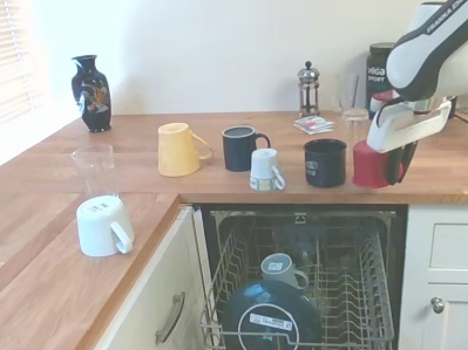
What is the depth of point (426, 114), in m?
0.83
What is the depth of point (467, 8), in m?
0.58
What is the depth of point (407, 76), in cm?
67.2
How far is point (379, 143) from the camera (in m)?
0.81
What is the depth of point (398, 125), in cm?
82.5
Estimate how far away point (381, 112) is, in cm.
79.8
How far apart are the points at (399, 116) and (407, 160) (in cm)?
13.8
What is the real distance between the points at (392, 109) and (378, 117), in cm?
3.4
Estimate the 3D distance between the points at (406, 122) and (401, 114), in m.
0.03
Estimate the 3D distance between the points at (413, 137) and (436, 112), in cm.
7.3
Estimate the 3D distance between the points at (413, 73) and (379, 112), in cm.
13.8
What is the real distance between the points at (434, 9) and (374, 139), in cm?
23.2
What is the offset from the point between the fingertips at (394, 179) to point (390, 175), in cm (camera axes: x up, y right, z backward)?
1.0, -1.3, 1.2
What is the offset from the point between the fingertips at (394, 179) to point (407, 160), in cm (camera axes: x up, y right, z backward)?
3.8, 1.8, 2.5
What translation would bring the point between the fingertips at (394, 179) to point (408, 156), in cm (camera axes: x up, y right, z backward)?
4.7, 1.9, 3.0
